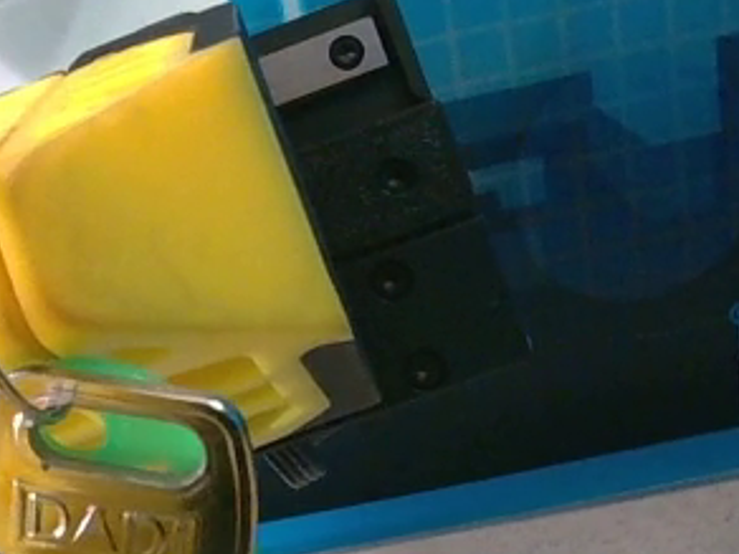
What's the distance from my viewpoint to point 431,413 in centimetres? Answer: about 77.9 centimeters
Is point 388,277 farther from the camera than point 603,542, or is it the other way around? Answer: point 603,542
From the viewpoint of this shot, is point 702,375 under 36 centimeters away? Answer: no
